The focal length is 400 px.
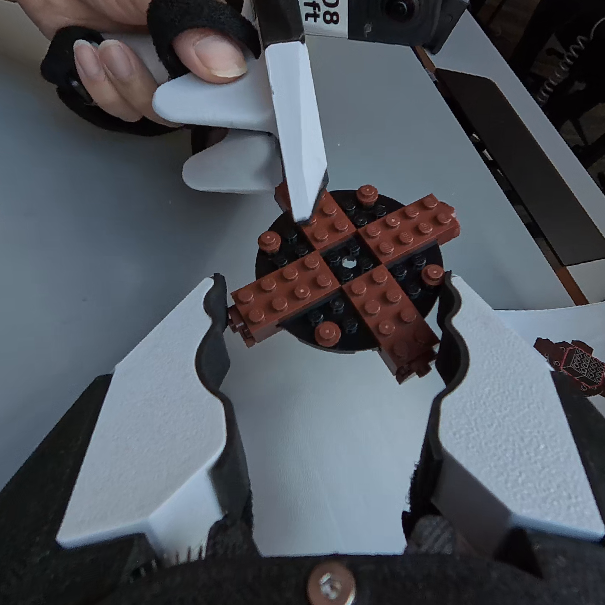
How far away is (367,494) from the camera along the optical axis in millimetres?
186

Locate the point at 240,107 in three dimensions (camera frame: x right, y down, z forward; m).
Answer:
(-0.022, -0.071, 0.150)

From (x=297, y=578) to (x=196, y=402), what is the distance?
0.136 ft

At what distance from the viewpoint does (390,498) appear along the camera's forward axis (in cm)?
18.8

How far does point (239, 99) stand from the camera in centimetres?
15.2

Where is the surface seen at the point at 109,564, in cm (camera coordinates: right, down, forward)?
(-2.7, 3.7, 5.9)

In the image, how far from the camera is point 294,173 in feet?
0.45

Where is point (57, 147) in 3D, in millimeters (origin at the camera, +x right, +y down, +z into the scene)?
(-124, -80, 221)

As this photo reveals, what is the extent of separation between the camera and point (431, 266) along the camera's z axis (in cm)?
13.2

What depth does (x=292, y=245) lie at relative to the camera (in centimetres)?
14.2

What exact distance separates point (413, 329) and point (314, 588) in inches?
3.33

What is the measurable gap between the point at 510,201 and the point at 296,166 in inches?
12.16

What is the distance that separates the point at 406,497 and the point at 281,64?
0.19m

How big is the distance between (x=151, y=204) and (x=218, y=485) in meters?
0.18

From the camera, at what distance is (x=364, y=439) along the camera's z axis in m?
0.20

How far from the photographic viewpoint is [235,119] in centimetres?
14.9

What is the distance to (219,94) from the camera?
15.4 cm

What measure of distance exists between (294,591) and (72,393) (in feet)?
0.49
